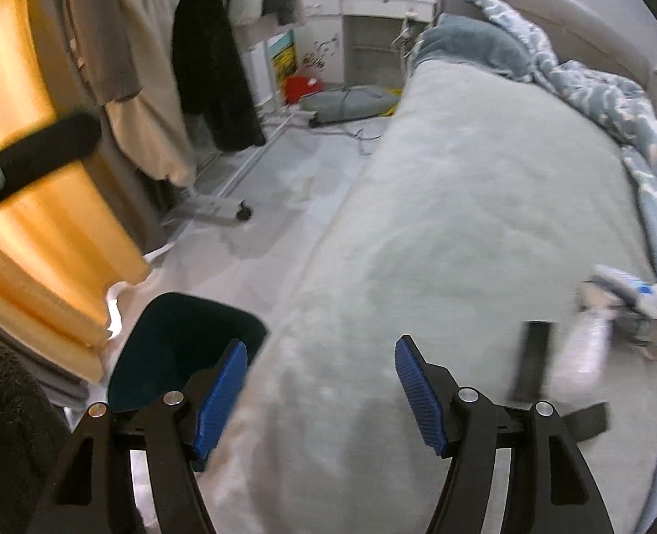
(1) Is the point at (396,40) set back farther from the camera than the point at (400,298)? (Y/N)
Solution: Y
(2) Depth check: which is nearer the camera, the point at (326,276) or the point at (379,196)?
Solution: The point at (326,276)
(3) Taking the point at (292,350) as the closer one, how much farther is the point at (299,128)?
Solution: Roughly 1039 millimetres
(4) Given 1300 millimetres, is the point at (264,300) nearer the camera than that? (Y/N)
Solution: Y
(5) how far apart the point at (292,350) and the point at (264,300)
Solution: Roughly 533 millimetres
